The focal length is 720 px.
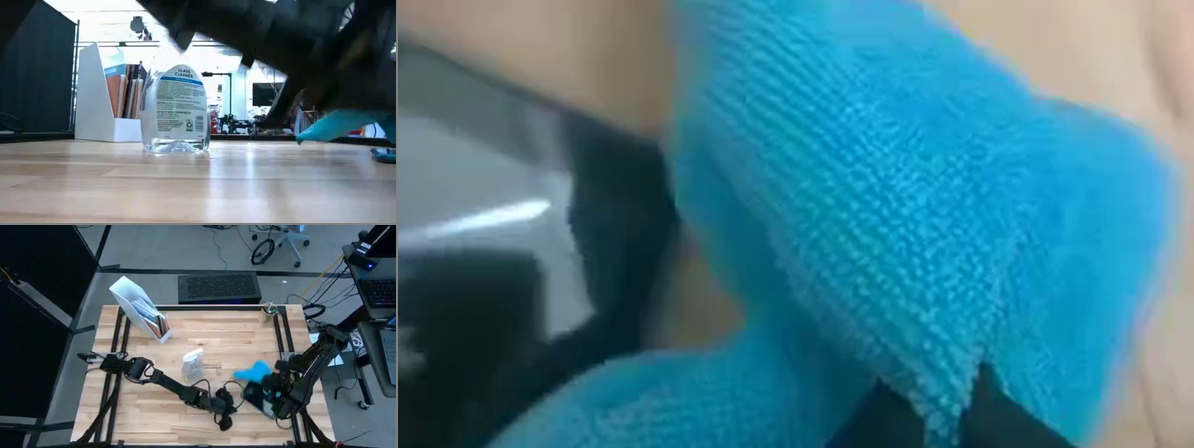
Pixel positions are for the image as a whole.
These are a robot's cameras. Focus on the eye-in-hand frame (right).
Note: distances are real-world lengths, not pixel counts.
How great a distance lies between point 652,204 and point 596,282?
26 millimetres

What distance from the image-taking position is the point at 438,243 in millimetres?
179

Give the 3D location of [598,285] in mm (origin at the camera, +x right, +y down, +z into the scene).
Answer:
(-51, 16, 193)

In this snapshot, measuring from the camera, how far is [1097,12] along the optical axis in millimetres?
276

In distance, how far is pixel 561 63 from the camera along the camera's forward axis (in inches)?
7.68

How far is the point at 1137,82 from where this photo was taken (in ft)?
0.927

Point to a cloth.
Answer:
(898, 203)

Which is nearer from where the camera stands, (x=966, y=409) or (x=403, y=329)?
(x=966, y=409)

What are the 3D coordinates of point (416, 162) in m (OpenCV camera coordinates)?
(-0.090, -0.014, 0.180)

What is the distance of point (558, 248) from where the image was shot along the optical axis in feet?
0.623

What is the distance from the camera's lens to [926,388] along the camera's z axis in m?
0.090

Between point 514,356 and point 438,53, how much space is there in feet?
0.248

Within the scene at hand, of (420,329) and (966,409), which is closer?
(966,409)

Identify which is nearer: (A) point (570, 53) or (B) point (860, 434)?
(B) point (860, 434)

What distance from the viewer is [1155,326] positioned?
27.4cm

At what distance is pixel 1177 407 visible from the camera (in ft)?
0.908

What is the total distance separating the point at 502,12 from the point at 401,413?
10.1cm

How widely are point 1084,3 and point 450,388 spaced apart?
0.250m
